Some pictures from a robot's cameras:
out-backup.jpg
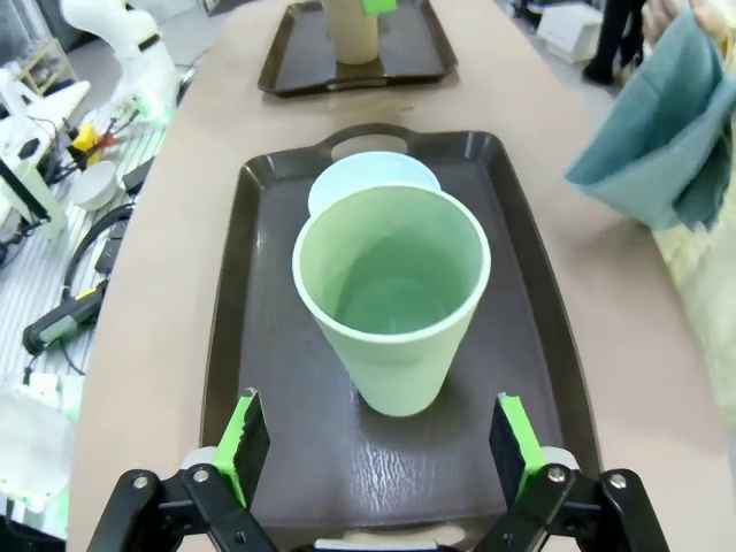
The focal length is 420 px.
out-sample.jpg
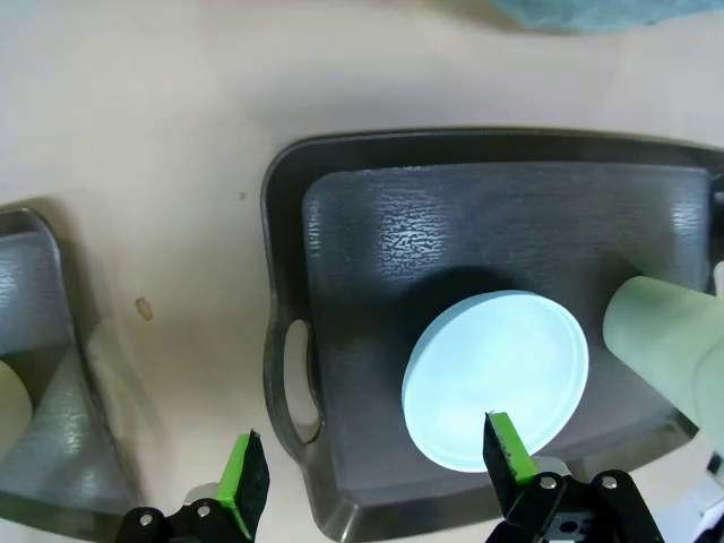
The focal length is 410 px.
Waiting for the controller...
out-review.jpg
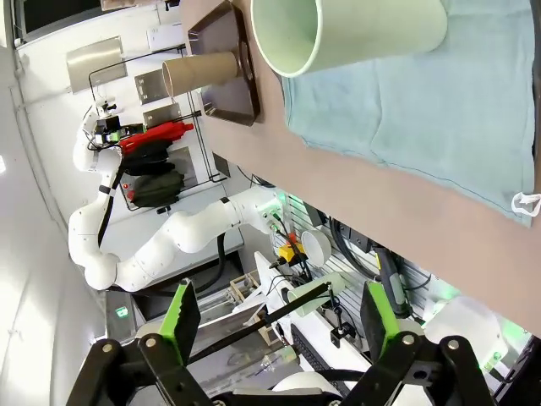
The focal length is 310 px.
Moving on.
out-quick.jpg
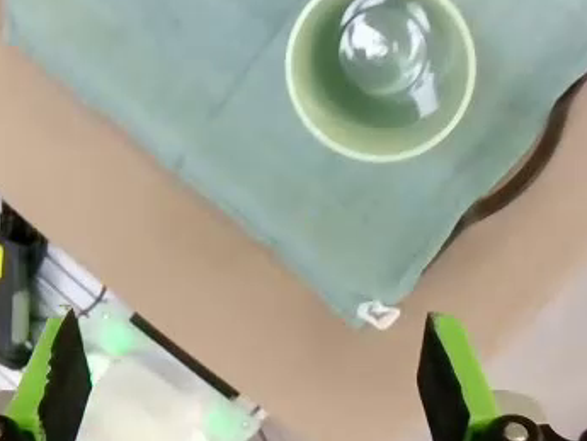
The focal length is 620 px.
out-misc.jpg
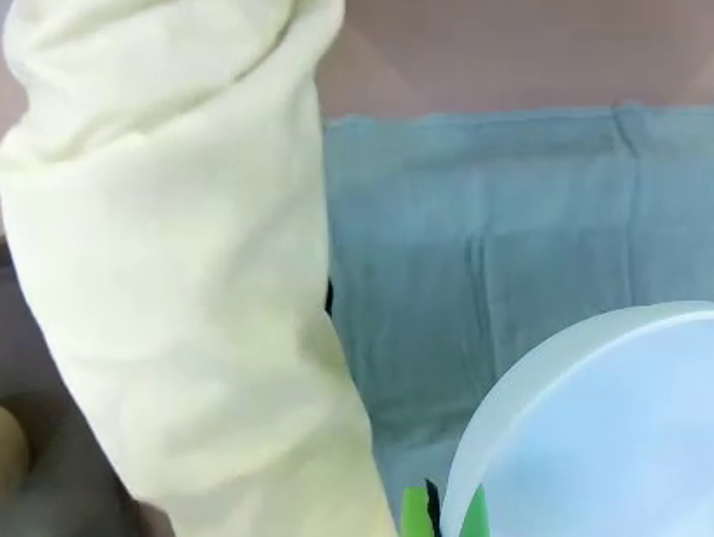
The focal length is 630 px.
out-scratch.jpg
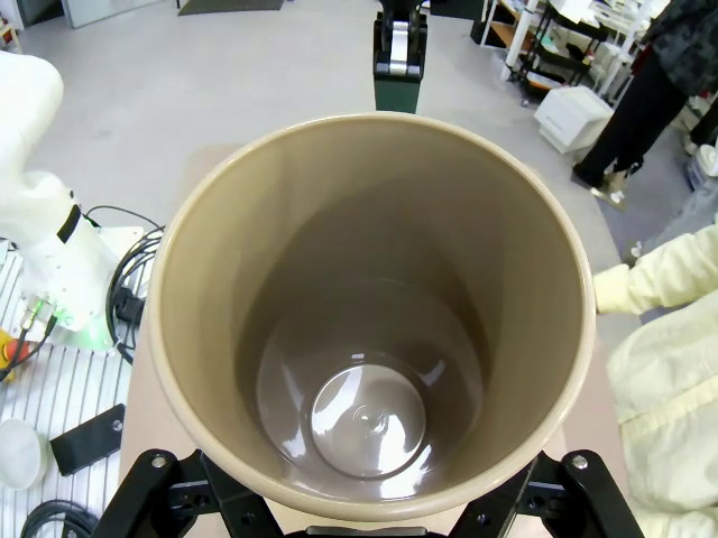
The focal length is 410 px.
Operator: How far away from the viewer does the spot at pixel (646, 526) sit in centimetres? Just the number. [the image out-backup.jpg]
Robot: 7.1
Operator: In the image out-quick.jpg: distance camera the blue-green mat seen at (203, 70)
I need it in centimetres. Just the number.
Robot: 44.2
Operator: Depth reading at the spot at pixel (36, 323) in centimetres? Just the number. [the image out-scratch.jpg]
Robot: 50.1
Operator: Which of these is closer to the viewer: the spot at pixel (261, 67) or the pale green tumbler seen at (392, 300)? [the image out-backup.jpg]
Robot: pale green tumbler seen at (392, 300)
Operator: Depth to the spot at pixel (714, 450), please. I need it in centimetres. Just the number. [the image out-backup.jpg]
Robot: 23.9
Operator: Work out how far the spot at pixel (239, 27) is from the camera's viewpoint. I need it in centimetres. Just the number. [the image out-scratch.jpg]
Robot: 249.3
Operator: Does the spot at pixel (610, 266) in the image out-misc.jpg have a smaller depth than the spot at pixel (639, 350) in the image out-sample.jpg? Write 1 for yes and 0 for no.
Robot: 0
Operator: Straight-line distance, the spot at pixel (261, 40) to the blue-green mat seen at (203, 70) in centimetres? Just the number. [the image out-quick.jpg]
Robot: 4.9
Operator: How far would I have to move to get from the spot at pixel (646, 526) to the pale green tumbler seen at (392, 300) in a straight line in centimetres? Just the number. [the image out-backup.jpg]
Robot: 20.5
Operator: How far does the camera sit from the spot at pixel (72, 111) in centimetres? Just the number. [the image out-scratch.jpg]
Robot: 190.9
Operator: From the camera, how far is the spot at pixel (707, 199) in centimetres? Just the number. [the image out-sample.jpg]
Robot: 26.2
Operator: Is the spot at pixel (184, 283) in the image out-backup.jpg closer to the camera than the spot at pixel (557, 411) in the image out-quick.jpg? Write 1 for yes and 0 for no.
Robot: 1
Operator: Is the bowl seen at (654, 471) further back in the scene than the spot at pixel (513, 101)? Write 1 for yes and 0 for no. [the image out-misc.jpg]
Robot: 0
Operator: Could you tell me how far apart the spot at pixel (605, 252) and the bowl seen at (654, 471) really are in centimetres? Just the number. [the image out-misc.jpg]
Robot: 21.9
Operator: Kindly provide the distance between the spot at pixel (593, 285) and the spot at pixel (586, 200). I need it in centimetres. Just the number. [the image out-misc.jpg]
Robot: 5.2
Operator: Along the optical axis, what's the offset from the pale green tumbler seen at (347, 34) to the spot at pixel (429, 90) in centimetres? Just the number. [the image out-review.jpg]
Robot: 9.8
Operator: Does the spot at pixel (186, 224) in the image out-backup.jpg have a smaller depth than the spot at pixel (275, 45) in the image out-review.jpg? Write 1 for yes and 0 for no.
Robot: 0
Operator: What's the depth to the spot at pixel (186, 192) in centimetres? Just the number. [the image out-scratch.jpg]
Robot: 54.1
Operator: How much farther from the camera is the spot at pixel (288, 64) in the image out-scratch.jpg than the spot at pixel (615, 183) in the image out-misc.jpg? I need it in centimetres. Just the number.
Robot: 187.6
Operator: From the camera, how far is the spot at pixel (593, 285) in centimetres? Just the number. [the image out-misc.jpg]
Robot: 35.9
